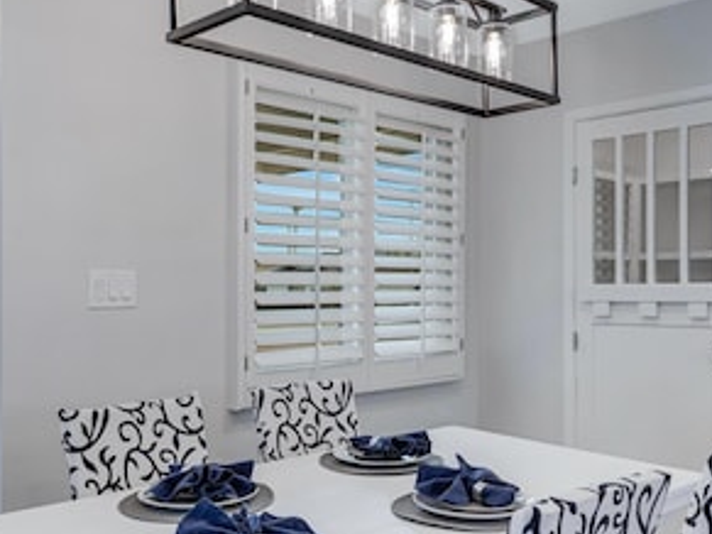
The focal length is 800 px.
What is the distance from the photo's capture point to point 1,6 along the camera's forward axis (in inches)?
101

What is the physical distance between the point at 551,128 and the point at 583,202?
16.4 inches

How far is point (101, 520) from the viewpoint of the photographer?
5.88 ft

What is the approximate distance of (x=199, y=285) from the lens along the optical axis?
306cm

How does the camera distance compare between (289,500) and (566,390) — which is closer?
(289,500)

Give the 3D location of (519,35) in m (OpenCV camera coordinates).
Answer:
(0.83, -1.16, 4.08)

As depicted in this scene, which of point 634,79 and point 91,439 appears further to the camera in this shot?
point 634,79

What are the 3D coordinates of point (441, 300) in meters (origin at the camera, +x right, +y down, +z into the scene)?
(0.44, 0.17, 4.05)

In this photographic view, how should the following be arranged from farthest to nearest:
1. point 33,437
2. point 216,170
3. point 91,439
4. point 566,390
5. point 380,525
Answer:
point 566,390, point 216,170, point 33,437, point 91,439, point 380,525

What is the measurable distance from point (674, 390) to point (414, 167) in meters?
1.57

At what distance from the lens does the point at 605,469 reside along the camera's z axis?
88.7 inches

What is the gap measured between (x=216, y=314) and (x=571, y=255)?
1.75 m

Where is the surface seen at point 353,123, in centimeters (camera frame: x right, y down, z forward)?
(-1, -64, 362)

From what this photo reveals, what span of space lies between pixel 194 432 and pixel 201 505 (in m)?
0.96

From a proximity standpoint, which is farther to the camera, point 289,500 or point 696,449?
point 696,449

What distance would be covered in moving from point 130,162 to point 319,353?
3.67 feet

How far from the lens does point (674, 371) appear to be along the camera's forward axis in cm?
348

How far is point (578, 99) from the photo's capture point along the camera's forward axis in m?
3.85

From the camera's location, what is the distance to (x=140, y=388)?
2.88 m

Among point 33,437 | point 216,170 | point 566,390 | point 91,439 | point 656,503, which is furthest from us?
point 566,390

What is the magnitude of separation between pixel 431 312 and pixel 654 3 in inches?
67.8

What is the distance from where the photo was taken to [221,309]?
3.12 metres

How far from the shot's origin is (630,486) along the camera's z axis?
1.24 metres
